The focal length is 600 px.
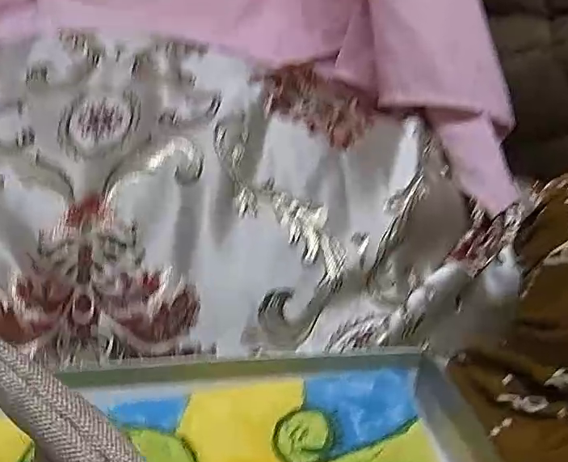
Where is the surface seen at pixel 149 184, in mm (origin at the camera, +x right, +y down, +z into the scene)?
(-92, -34, 413)

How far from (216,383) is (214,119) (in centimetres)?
20.6

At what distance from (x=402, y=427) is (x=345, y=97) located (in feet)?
1.032

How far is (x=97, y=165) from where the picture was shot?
0.422m

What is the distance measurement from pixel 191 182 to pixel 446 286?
0.195 m

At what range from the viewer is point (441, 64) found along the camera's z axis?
0.540m

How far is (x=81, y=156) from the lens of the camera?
426 millimetres

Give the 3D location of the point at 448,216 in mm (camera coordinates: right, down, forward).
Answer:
(138, -17, 492)

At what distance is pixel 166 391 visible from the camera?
337mm

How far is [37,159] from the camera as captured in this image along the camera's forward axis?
0.421 metres

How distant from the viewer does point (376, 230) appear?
1.454ft

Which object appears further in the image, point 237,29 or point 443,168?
point 237,29

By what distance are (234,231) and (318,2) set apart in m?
0.473

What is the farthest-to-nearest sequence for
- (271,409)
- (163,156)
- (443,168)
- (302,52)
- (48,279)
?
(302,52) > (443,168) > (163,156) > (48,279) > (271,409)

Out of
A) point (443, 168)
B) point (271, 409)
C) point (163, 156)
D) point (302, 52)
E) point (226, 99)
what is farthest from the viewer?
point (302, 52)

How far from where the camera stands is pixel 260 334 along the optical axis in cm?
40.3

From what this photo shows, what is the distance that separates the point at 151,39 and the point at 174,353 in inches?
12.40

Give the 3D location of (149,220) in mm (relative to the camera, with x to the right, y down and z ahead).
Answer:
(-91, -8, 404)

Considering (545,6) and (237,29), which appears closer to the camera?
(545,6)

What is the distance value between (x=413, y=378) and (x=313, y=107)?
0.242 meters

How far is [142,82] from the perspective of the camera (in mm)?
485

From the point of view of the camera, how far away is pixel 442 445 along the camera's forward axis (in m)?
0.307
